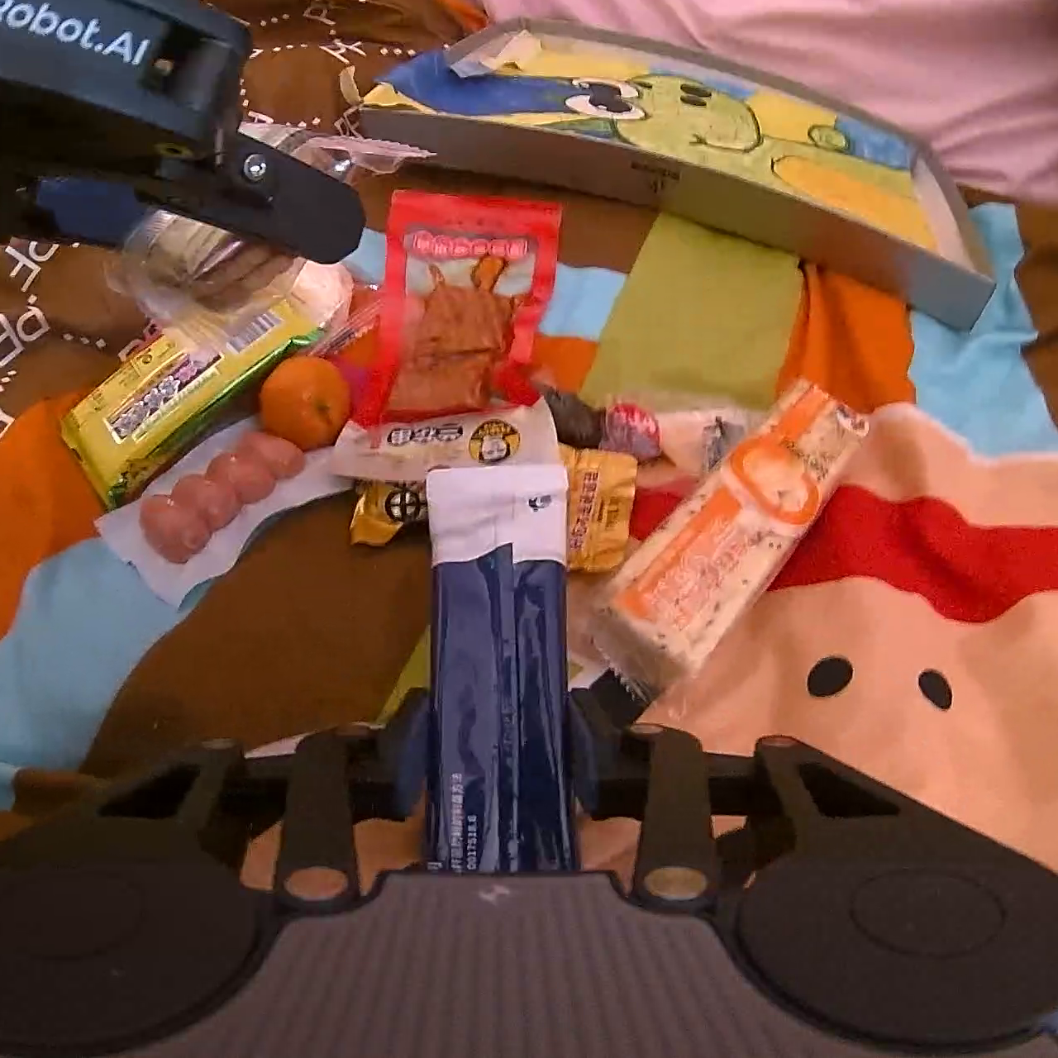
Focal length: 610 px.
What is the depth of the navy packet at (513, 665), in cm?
13.7
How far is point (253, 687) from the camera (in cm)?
15.4
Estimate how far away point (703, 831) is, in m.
0.065
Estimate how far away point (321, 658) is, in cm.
16.4
